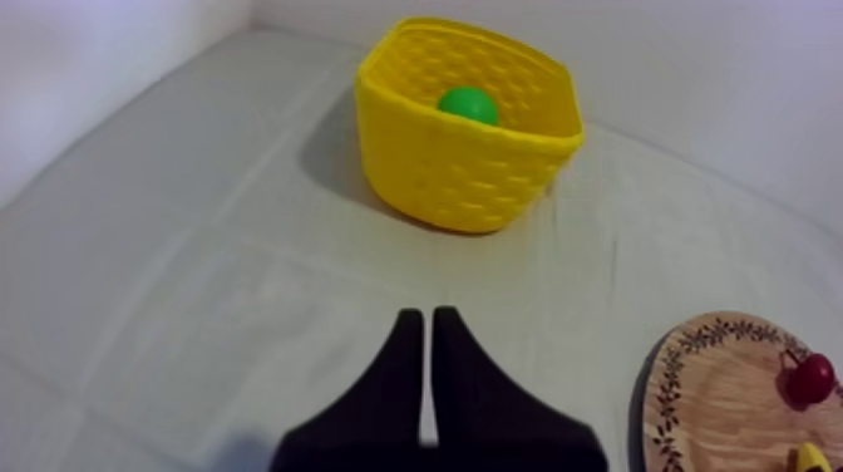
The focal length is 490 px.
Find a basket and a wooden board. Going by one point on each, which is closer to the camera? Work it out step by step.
Basket: pixel (458, 170), depth ≈ 37.3 cm
Wooden board: pixel (721, 423), depth ≈ 31.8 cm
Comparison: 31.8 < 37.3
Closer to the camera: wooden board
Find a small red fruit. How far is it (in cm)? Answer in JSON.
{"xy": [812, 380], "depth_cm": 32.3}
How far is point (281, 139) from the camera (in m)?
0.49
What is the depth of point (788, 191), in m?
0.62
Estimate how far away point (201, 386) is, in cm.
28.3
